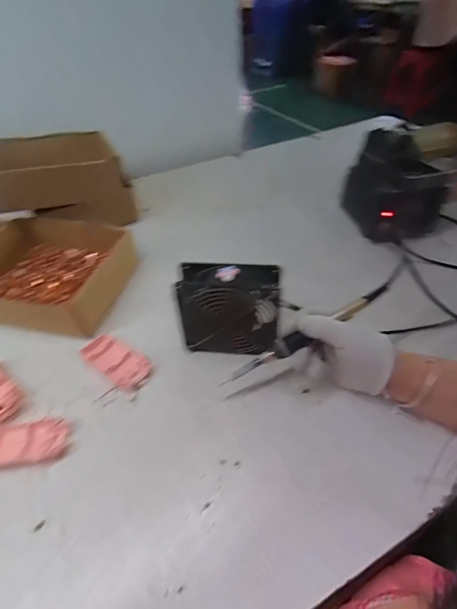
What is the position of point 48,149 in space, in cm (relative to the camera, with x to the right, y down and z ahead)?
(-33.8, -29.1, 66.1)

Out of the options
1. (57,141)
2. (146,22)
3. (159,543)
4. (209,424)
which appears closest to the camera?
(159,543)

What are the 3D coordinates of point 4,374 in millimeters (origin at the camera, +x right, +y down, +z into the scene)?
(-273, 85, 431)

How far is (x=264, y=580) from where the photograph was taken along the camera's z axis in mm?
301

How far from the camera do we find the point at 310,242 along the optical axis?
0.729 m

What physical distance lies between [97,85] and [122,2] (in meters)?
0.251

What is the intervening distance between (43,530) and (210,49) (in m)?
0.999

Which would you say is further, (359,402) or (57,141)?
(57,141)

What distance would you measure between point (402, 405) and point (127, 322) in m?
0.392

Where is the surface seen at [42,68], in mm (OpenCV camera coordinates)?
(-547, -696, 1039)

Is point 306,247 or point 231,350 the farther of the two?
point 306,247

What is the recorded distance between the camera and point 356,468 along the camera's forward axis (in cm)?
35.6

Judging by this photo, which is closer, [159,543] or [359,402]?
[159,543]

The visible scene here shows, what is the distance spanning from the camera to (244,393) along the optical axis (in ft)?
1.378

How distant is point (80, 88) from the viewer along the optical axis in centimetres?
107.1

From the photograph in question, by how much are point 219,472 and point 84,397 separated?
0.190 m

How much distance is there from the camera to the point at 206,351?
1.534 feet

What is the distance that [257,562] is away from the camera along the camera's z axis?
0.310 meters

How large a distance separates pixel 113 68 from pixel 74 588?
1.162 meters

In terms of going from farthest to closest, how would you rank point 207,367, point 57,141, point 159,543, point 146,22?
point 146,22 > point 57,141 > point 207,367 > point 159,543

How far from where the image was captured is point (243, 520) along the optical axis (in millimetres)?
332

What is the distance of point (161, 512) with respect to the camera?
0.334 meters

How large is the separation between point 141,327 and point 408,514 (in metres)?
0.412
